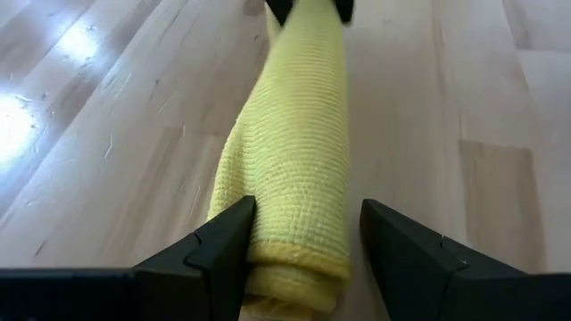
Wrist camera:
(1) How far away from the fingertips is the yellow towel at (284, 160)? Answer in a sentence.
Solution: The fingertips are 0.9 in from the yellow towel.
